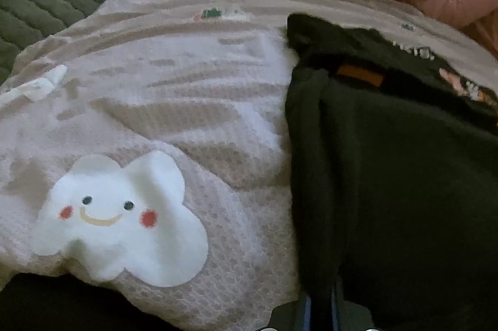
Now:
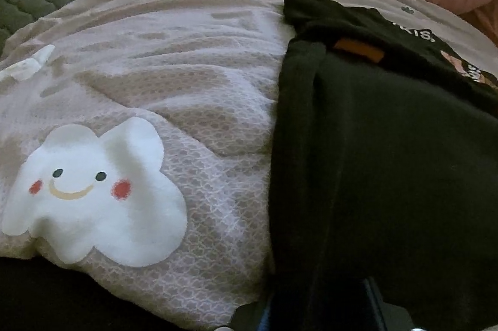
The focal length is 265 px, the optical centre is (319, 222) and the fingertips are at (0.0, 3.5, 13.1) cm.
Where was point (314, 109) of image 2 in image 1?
[319, 140]
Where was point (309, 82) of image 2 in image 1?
[314, 113]
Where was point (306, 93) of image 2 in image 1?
[311, 125]
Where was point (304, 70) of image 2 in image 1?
[309, 102]
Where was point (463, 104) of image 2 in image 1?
[462, 123]
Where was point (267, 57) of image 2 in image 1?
[273, 86]
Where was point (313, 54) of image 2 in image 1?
[317, 82]
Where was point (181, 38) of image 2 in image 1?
[191, 66]
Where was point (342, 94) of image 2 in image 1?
[344, 124]
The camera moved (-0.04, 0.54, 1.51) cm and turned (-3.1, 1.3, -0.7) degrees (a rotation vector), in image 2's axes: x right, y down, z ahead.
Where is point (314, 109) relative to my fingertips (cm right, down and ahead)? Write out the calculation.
In image 1: (319, 140)
Lens distortion: too large to triangulate
Estimated depth ≈ 13.6 cm
Right of the camera ≈ -0.2 cm
Down from the camera ≈ -6.2 cm
Offset = (right, down, depth) − fingertips = (-0.2, -6.2, 13.6) − (0.0, 3.5, 13.1) = (-0.2, -9.7, 0.5) cm
Between the fingers? no
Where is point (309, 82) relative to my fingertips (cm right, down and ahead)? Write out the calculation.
In image 1: (314, 113)
Lens distortion: too large to triangulate
Estimated depth ≈ 14.5 cm
Right of the camera ≈ -0.6 cm
Down from the camera ≈ -8.5 cm
Offset = (right, down, depth) − fingertips = (-0.6, -8.5, 14.5) − (0.0, 3.5, 13.1) = (-0.6, -12.0, 1.4) cm
Between the fingers? no
